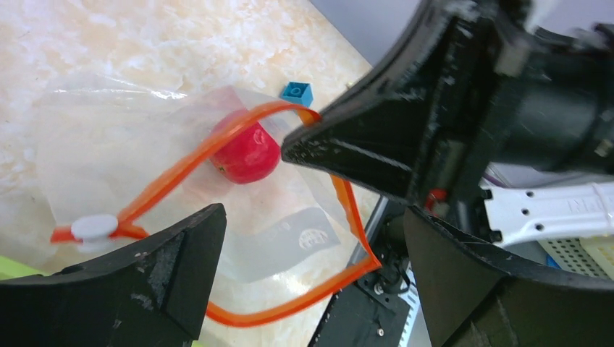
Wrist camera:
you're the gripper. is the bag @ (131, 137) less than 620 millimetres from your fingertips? yes
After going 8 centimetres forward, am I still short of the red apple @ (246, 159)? yes
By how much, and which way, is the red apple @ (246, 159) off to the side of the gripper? Looks like 6.6 centimetres left.
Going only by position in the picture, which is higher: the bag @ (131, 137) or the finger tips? In the picture, the bag @ (131, 137) appears higher than the finger tips.
